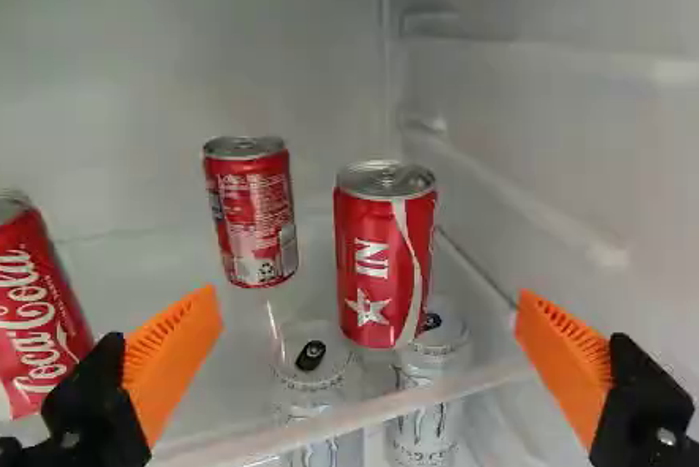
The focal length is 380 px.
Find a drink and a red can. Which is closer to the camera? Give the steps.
Drink: at (247, 171), depth ≈ 24.0 cm
Red can: at (383, 198), depth ≈ 18.8 cm
Comparison: 18.8 < 24.0
Closer: red can
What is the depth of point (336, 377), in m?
0.24
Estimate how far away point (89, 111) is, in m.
0.32
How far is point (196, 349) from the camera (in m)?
0.16
